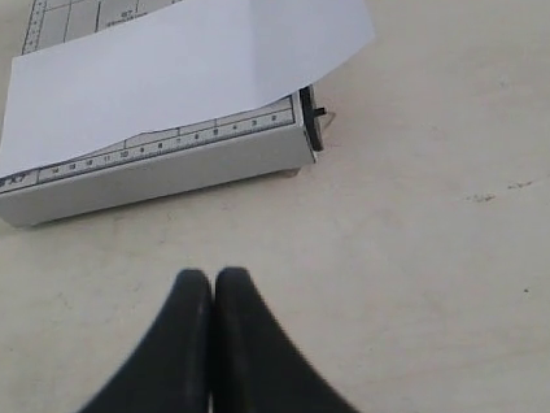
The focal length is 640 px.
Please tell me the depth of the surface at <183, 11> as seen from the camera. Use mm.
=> 374 millimeters.
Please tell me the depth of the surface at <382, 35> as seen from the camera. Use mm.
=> 372 millimeters.
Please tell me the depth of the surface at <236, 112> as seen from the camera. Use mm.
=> 319 millimeters.
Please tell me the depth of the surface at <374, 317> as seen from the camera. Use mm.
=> 288 millimeters.
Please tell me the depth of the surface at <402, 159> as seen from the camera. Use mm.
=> 326 millimeters.
